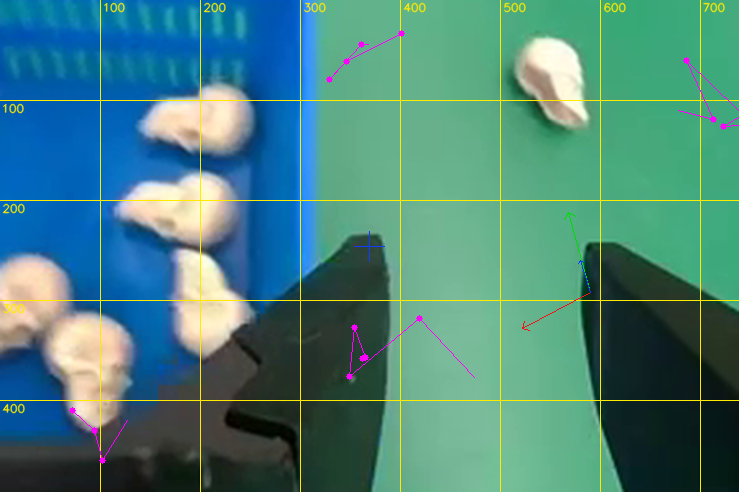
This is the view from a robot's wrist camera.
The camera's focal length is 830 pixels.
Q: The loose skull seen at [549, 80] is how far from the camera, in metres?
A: 0.294 m.
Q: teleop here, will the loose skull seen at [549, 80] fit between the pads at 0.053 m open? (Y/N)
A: Y.
